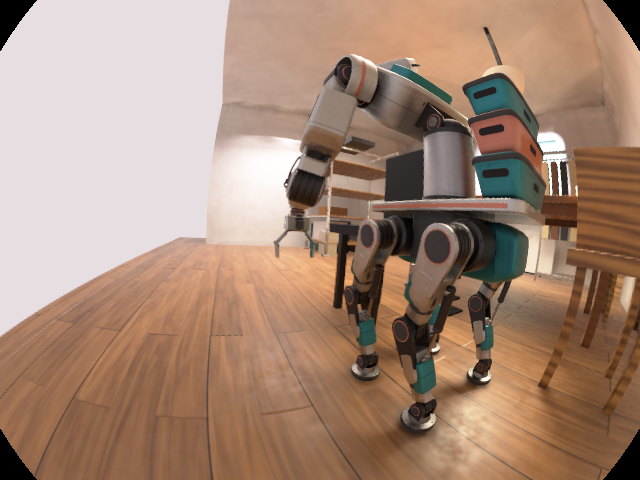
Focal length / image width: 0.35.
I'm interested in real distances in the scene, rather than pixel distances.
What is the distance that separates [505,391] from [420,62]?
3.10 meters

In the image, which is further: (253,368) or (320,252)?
(320,252)

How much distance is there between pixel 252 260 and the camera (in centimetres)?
246.0

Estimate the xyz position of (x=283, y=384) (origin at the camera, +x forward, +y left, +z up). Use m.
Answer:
(0.568, 0.109, -0.432)

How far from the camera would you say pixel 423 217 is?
0.53 metres

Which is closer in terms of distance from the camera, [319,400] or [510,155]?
[510,155]

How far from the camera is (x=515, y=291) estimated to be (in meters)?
1.51

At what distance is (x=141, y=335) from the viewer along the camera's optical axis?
0.64 m

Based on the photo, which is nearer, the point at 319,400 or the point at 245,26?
the point at 319,400

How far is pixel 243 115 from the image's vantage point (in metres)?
3.44

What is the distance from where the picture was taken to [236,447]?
311 mm

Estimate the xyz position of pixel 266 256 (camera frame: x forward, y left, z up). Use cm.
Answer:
(280.2, 68.4, -21.1)

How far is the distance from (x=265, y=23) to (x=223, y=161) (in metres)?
2.39

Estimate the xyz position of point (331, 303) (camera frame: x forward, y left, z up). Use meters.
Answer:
(1.314, -0.069, -0.384)

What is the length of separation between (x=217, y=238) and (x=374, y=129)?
378.4cm

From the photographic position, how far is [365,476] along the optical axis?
0.26 meters

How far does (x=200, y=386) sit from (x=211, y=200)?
3461mm

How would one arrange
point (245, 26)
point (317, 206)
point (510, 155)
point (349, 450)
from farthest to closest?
point (317, 206) → point (245, 26) → point (349, 450) → point (510, 155)

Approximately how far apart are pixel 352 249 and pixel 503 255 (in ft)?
11.52

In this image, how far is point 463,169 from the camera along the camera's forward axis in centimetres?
48.5

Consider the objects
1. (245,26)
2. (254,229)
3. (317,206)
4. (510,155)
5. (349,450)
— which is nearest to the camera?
(510,155)

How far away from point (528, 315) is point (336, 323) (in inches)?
51.62

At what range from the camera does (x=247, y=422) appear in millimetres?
395
